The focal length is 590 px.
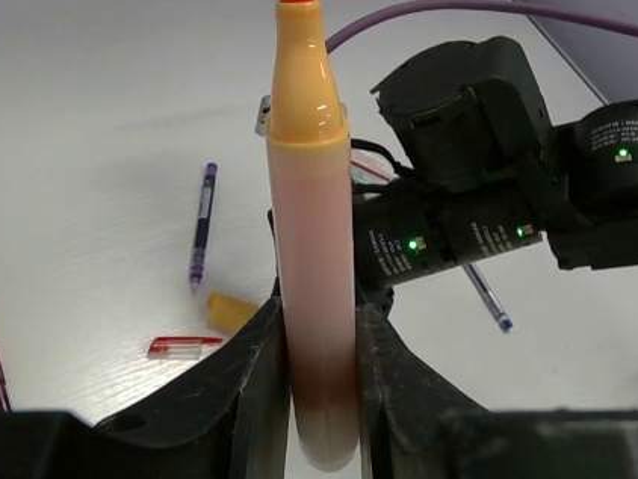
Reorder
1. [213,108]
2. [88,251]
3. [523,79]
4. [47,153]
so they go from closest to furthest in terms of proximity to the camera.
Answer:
1. [523,79]
2. [88,251]
3. [47,153]
4. [213,108]

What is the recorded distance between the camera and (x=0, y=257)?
1.338 ft

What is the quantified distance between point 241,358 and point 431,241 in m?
0.229

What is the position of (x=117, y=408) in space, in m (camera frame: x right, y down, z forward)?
(-0.128, 0.108, 0.379)

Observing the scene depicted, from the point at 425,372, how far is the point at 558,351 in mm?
483

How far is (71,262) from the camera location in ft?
1.385

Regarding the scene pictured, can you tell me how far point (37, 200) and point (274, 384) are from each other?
0.403 meters

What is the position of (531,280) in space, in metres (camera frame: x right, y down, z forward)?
(0.206, 0.040, 0.563)

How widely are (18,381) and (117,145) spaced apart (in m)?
0.203

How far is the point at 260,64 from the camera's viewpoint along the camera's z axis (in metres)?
0.598

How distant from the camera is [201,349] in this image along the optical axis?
41.7 centimetres

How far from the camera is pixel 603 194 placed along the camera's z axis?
27.2cm

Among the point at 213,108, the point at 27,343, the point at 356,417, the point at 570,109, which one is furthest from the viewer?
the point at 570,109

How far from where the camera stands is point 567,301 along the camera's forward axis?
1.850 ft

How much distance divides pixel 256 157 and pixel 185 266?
131mm

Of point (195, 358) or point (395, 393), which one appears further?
point (195, 358)

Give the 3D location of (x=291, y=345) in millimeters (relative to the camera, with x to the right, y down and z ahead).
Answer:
(-5, 20, 110)

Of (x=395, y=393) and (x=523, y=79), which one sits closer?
(x=395, y=393)

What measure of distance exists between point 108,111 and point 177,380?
45.8cm

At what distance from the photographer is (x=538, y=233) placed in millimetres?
300

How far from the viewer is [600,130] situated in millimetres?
289

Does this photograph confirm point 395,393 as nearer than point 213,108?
Yes

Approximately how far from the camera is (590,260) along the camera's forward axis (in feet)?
0.965
